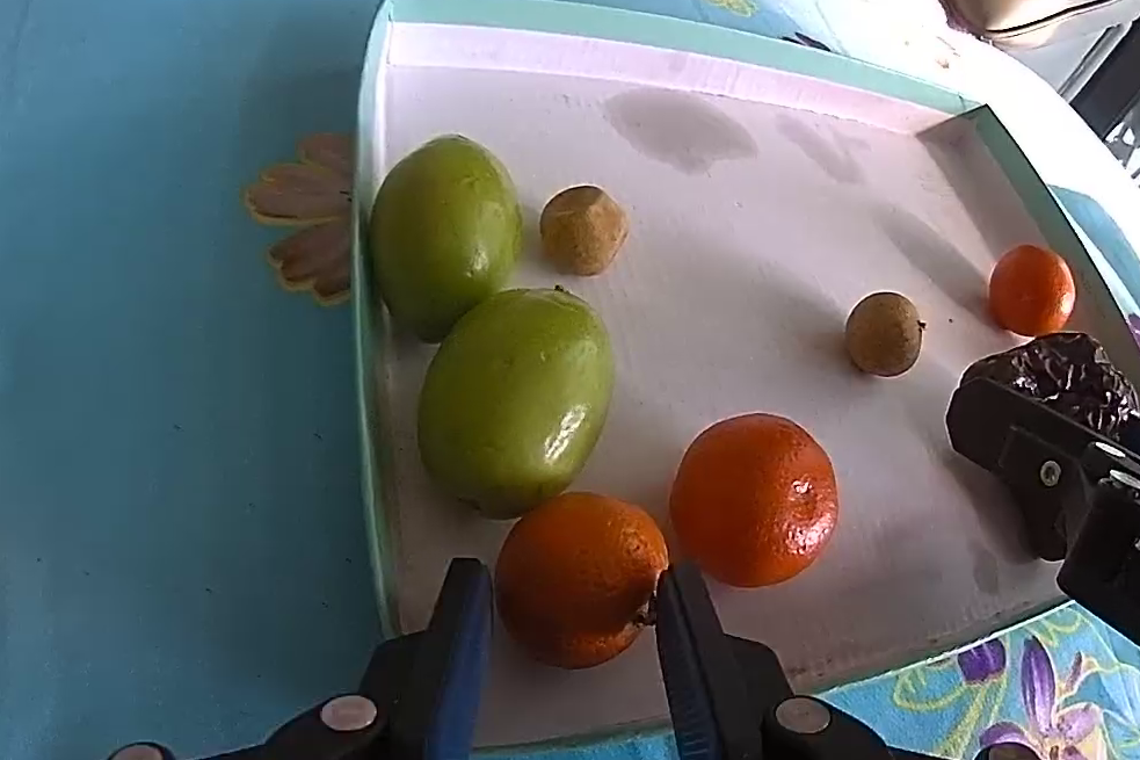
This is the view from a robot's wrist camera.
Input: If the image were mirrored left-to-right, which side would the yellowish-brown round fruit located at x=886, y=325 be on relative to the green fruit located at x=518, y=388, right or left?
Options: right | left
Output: left
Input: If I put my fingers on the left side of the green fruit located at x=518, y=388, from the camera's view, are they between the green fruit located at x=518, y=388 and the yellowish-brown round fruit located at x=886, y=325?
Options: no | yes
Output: no
